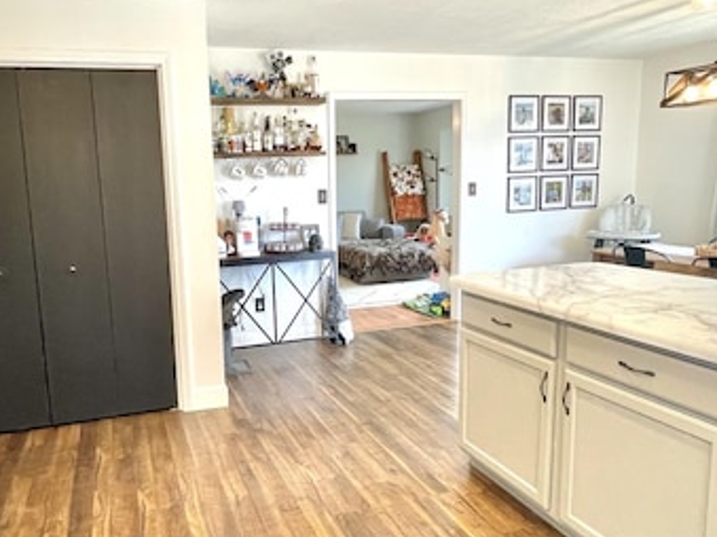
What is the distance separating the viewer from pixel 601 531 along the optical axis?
198cm

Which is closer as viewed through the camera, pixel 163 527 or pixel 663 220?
pixel 163 527

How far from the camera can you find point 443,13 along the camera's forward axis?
3.71 m

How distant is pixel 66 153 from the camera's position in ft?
8.92

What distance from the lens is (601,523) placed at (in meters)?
1.98

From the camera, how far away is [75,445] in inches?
107

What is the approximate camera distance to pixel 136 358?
306 centimetres

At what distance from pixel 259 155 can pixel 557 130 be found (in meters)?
2.97

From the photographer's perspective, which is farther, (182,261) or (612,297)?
(182,261)

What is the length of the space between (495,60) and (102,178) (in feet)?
12.4

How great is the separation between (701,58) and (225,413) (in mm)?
5097

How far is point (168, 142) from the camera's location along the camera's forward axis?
2.90m

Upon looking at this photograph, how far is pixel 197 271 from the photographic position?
3103 millimetres

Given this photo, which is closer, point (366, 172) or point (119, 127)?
point (119, 127)

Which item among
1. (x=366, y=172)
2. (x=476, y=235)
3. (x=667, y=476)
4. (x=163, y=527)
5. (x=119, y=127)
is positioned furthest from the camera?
(x=366, y=172)

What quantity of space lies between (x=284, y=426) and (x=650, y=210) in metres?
4.53

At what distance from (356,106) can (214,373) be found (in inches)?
226

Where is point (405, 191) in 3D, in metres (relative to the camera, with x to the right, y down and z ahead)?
(0.67, -1.26, 9.30)

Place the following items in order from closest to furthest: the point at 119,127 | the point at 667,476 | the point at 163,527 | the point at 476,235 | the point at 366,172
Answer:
the point at 667,476
the point at 163,527
the point at 119,127
the point at 476,235
the point at 366,172

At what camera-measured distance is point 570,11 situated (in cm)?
391

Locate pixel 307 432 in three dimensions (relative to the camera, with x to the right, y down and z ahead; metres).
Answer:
(-0.30, 0.88, 2.99)

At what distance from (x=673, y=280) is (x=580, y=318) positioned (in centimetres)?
83

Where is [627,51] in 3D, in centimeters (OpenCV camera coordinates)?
(234, -195, 545)
